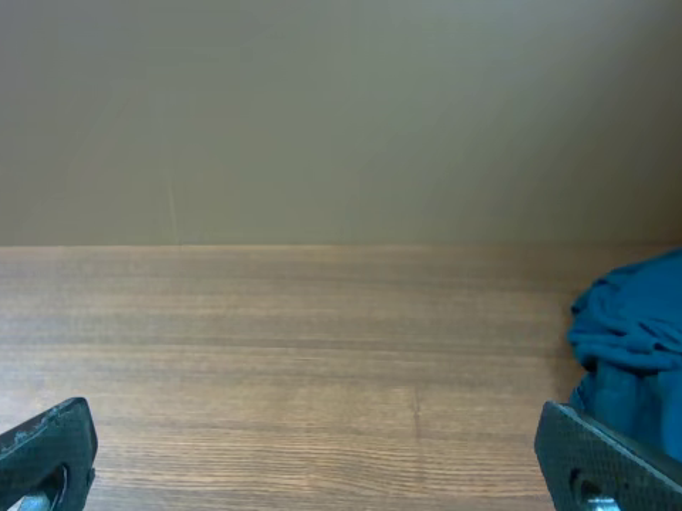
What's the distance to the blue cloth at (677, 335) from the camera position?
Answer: approx. 13.7 inches
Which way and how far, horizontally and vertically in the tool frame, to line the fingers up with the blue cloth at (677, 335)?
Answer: 10.5 inches right / 5.1 inches down
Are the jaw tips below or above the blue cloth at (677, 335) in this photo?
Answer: below
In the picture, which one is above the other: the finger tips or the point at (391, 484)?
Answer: the finger tips
